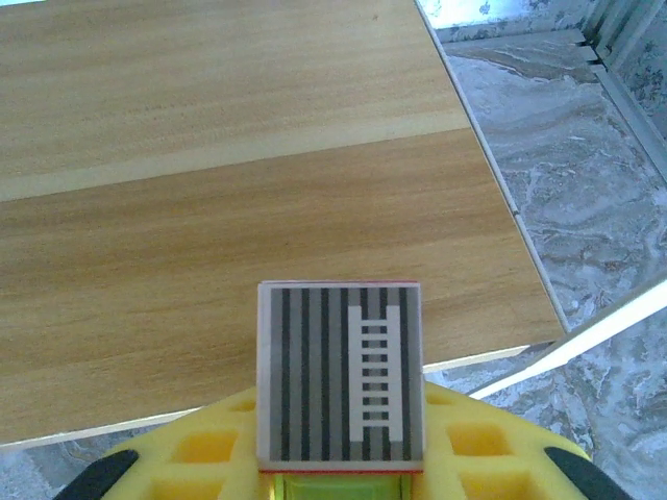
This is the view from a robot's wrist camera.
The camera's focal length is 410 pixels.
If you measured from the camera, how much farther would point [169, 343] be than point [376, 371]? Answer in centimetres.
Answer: 4.7
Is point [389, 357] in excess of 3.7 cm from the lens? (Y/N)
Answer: Y
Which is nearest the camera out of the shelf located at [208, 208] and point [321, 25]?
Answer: shelf located at [208, 208]
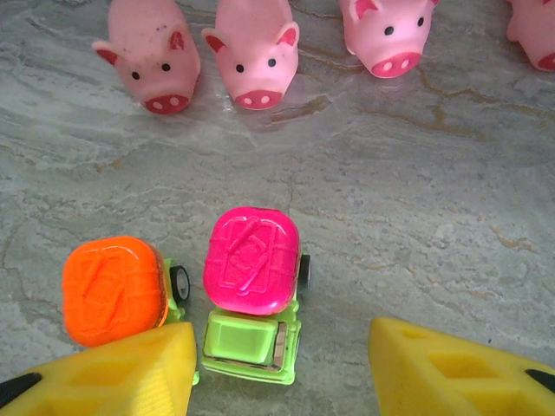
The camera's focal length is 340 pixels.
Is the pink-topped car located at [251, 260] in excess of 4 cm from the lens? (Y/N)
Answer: Y
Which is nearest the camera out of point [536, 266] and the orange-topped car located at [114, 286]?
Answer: orange-topped car located at [114, 286]
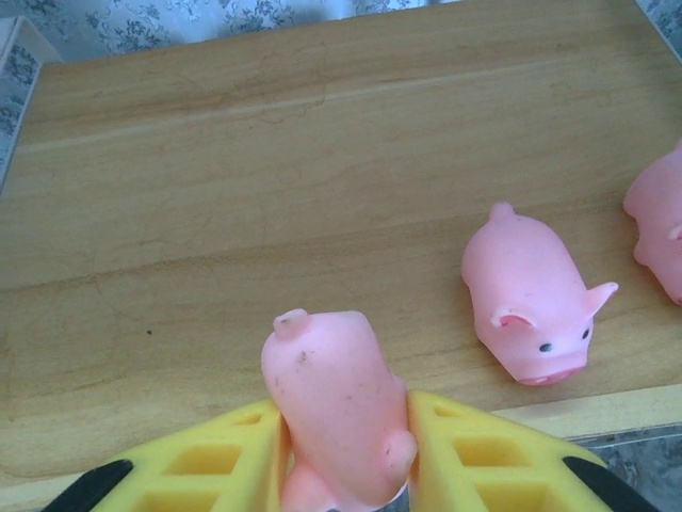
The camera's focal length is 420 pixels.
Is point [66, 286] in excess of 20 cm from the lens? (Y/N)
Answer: N
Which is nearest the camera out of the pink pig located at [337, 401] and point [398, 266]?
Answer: pink pig located at [337, 401]
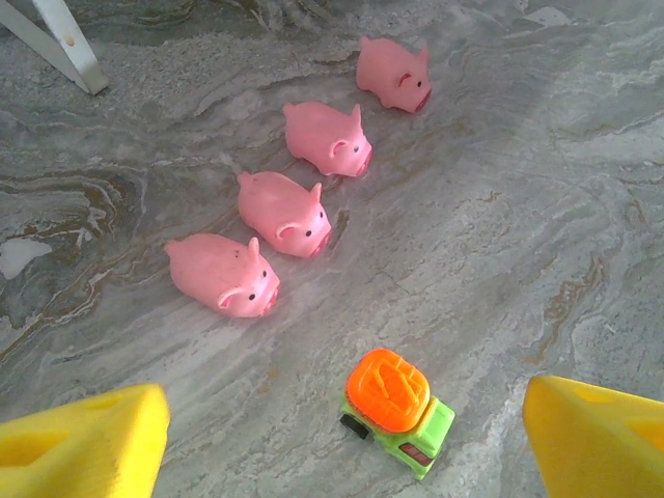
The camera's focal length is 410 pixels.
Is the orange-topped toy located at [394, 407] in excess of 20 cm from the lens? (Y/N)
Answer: N
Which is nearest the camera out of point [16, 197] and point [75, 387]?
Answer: point [75, 387]
